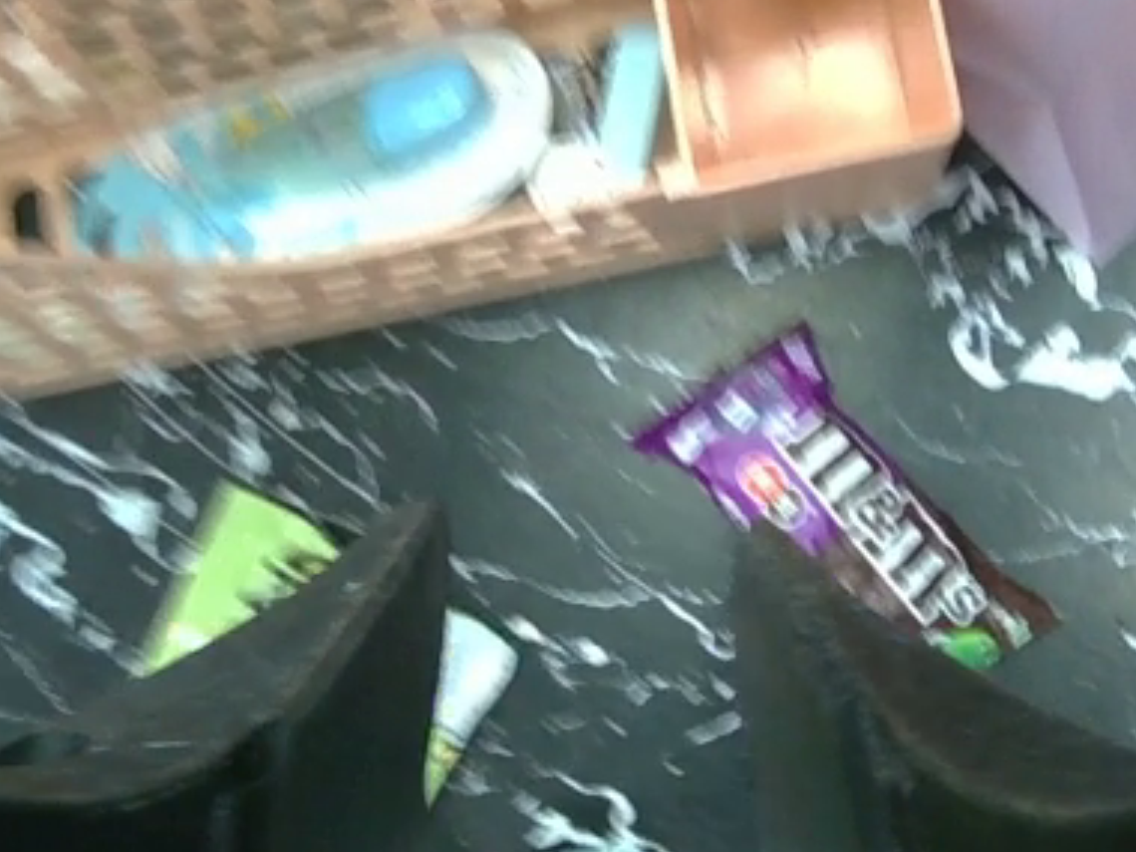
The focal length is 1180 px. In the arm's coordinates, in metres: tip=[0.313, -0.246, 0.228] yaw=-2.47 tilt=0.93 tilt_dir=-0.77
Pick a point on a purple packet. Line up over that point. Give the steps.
Purple packet: at (763, 440)
Spot straight below the gripper: (711, 492)
Offset right in the image ≈ 0.014 m
Offset up in the image ≈ 0.014 m
Image right, in the arm's axes = (cos(yaw), sin(yaw)) = (cos(-2.47), sin(-2.47)) = (-0.783, -0.622)
Image up, in the arm's axes = (-sin(yaw), cos(yaw)) = (0.622, -0.783)
Move = offset right × image right + offset up × image up = 0.014 × (-0.783, -0.622) + 0.014 × (0.622, -0.783) = (-0.002, -0.020) m
Target = tip + move = (0.313, -0.246) + (-0.002, -0.020) = (0.311, -0.266) m
Length of the move = √((-0.002)² + (-0.020)²) = 0.02010 m
Already lined up (within 0.02 m)? 0.02010 ≥ 0.02, so no
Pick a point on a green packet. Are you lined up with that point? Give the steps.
Green packet: at (258, 548)
Spot straight below the gripper: (711, 492)
Offset right in the image ≈ -0.030 m
Offset up in the image ≈ 0.001 m
Image right, in the arm's axes = (cos(yaw), sin(yaw)) = (cos(-2.47), sin(-2.47)) = (-0.783, -0.622)
Image up, in the arm's axes = (-sin(yaw), cos(yaw)) = (0.622, -0.783)
Move = offset right × image right + offset up × image up = -0.030 × (-0.783, -0.622) + 0.001 × (0.622, -0.783) = (0.024, 0.018) m
Target = tip + move = (0.313, -0.246) + (0.024, 0.018) = (0.337, -0.228) m
Length of the move = √(0.024² + 0.018²) = 0.030 m
Lined up (within 0.02 m)? 0.030 ≥ 0.02, so no
